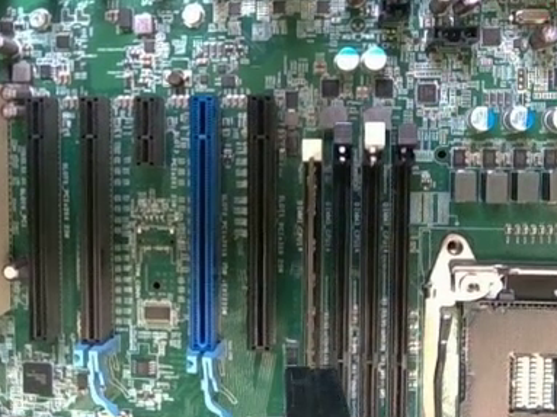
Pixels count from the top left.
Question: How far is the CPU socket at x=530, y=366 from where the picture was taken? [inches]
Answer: 8.1

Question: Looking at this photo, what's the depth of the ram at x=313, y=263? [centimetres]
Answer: 20.7

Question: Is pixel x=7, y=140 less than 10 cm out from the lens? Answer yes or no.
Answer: No.

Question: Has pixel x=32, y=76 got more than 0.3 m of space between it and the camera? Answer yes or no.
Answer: No.

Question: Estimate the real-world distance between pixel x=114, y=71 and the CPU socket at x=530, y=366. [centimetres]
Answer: 18.4

